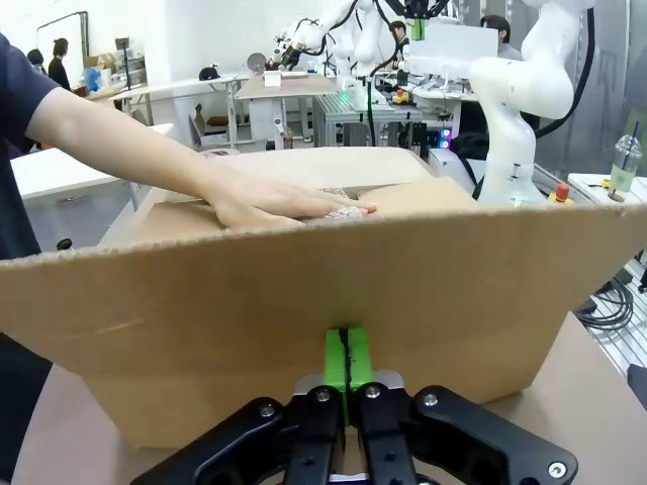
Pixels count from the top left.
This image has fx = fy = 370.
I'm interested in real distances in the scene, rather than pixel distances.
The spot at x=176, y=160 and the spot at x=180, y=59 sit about 368.9 cm from each other.
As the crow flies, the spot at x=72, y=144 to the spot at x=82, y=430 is 31.4 cm.
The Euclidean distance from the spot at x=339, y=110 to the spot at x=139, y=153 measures 188.8 cm.
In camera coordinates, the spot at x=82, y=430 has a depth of 24.6 cm.
